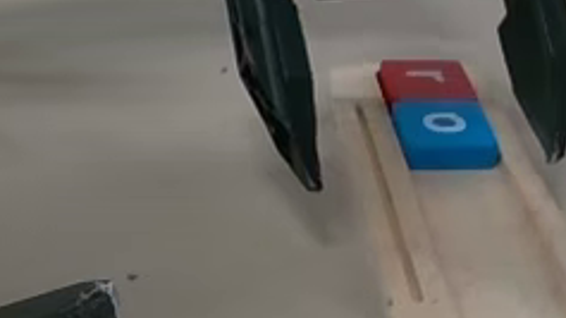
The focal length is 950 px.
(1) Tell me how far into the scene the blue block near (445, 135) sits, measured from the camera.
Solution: About 29.9 centimeters.
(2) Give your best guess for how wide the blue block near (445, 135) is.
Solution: About 3.1 centimeters.
